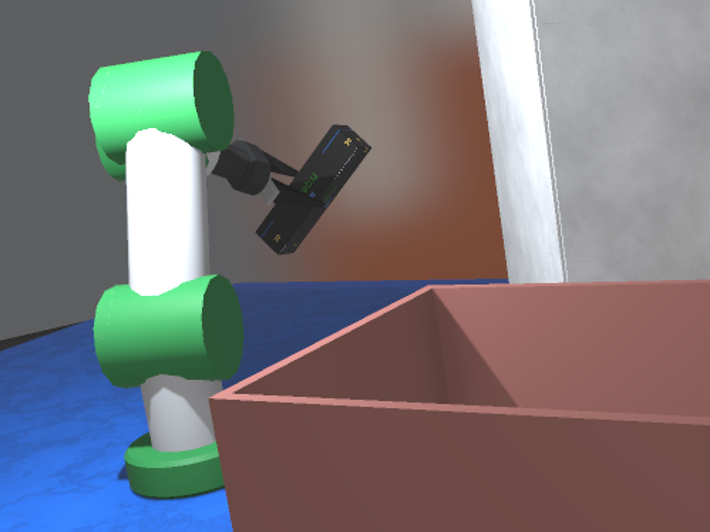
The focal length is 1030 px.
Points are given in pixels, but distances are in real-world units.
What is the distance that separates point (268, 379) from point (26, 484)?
491mm

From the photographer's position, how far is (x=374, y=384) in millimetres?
722

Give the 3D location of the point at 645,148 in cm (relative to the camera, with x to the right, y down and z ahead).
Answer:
(23.5, -9.5, 82.1)

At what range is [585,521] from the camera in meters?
0.478

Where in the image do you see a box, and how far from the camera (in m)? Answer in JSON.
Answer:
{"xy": [315, 184], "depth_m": 1.374}

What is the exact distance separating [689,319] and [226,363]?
1.385 ft

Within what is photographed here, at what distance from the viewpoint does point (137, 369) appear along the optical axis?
912mm

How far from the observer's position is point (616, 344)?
71.9 centimetres

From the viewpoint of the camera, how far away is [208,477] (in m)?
0.908

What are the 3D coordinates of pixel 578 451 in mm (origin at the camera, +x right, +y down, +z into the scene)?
(103, 86, 472)

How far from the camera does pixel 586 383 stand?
739 millimetres

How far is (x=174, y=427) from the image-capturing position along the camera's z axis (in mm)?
923

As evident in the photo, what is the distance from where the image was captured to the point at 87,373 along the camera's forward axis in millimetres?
1412
